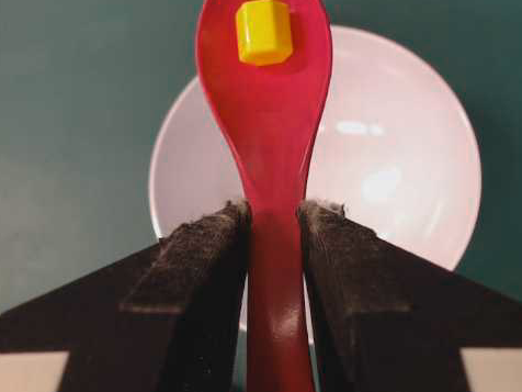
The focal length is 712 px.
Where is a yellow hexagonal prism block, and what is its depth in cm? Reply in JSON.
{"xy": [265, 32], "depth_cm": 15.3}
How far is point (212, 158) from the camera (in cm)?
36.9
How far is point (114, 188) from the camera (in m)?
0.412
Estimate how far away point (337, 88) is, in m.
0.375
